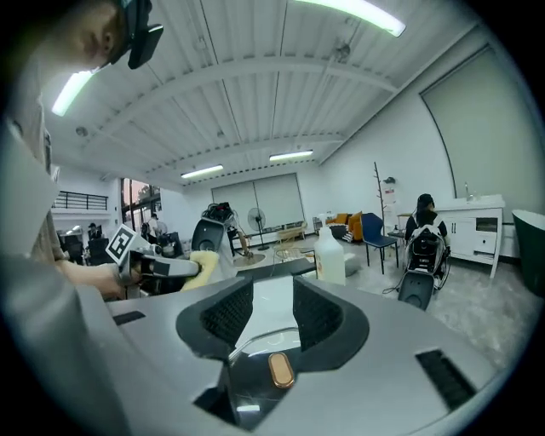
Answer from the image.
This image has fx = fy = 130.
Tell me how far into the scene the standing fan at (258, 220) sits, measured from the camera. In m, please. about 4.434 m
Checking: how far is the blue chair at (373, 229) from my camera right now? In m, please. about 1.713 m
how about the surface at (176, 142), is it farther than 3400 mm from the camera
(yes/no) no
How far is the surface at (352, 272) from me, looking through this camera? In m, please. about 1.566 m
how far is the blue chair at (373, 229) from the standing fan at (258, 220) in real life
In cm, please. about 341.8 cm
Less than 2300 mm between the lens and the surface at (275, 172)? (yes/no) no
